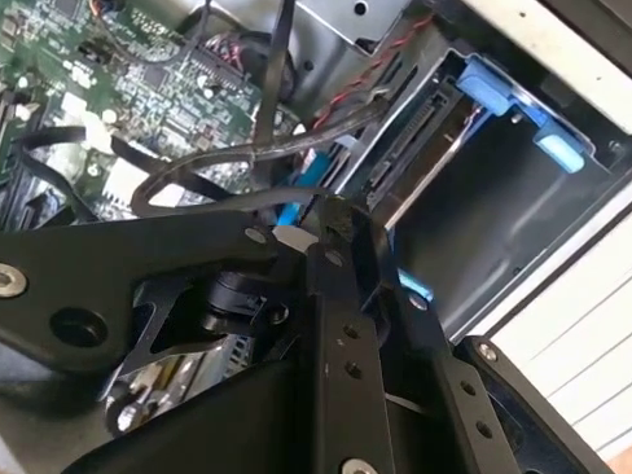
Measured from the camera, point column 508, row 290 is 180 millimeters away.
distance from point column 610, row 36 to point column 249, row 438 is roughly 133 millimeters
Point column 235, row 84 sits 296 millimeters from the camera.
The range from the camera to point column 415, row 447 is 81 millimeters.
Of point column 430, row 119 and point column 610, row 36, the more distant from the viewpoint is point column 430, row 119.
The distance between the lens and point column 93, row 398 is 68 millimeters.
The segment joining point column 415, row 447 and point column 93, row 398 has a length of 49 millimeters.
